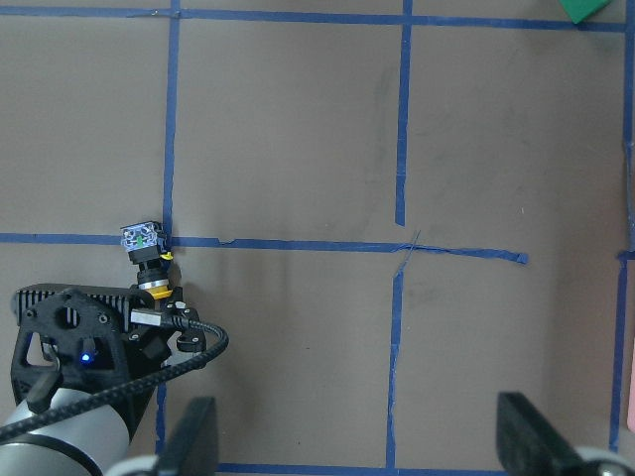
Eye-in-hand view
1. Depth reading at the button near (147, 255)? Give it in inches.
around 17.8 inches
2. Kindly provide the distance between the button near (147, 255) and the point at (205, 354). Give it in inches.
around 5.6 inches
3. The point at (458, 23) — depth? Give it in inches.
around 18.8 inches
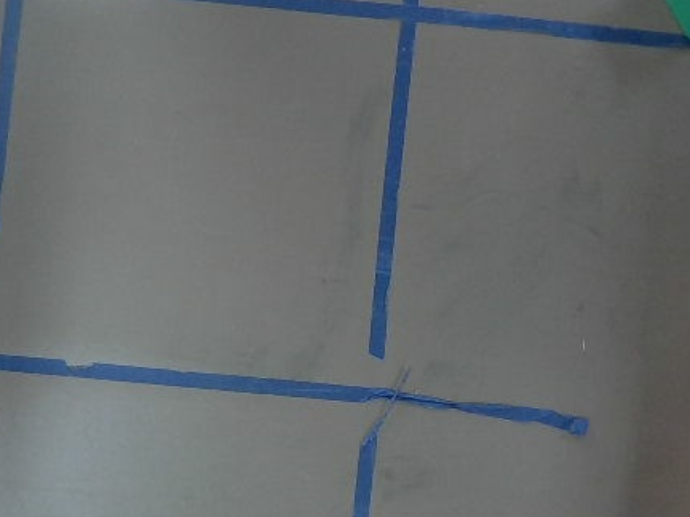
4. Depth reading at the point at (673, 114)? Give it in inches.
around 19.1 inches
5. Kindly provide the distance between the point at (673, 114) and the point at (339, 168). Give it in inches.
around 8.3 inches
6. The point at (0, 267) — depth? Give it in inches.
around 17.2 inches
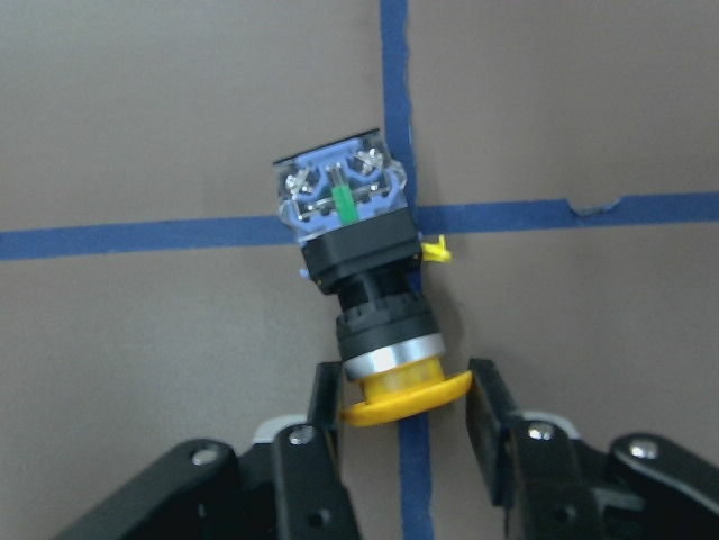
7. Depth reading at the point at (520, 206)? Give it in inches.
around 6.8 inches
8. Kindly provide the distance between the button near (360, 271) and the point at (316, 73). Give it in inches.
around 3.2 inches
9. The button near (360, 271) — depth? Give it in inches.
around 5.6 inches
